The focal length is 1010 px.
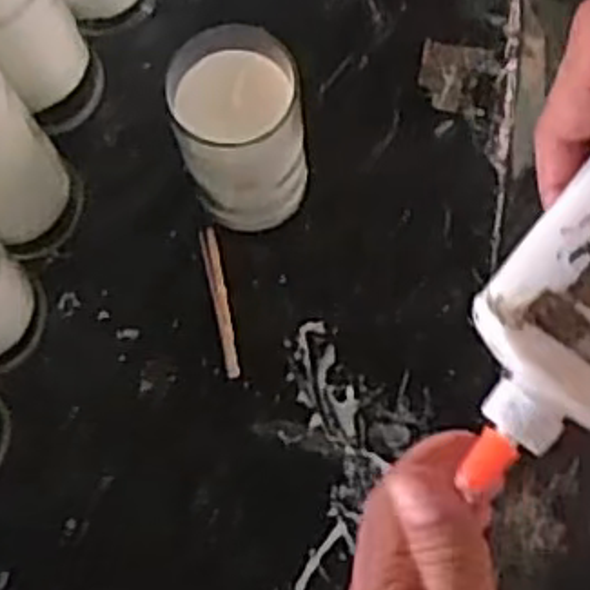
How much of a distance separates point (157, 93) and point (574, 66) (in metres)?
0.335

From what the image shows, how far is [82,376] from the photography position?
58.7 centimetres

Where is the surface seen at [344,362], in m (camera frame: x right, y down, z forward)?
(0.029, 0.039, 0.587)

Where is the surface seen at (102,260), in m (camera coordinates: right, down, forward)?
(-0.115, -0.021, 0.603)

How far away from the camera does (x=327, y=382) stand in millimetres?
584

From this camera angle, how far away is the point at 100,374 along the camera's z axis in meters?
0.589

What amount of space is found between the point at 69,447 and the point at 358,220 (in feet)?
0.699

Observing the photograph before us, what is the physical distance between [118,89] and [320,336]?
20.3cm

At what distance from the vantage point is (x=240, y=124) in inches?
19.82

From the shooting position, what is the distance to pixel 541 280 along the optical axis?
353 millimetres

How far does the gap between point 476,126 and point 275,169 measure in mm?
160

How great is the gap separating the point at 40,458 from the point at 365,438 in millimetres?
183

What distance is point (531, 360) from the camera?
0.352m

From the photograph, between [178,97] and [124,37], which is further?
[124,37]

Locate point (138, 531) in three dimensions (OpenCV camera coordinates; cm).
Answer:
(-8.6, 13.0, 56.1)

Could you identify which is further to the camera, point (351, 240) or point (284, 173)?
point (351, 240)

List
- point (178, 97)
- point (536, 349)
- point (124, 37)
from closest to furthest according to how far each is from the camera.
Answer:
point (536, 349)
point (178, 97)
point (124, 37)

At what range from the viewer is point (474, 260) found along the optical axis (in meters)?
0.597

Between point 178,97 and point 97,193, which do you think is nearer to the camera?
point 178,97

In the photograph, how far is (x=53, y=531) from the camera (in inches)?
22.01

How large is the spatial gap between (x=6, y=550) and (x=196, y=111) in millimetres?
260

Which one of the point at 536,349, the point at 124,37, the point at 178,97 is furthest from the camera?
the point at 124,37

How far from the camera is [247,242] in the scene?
60.2 centimetres
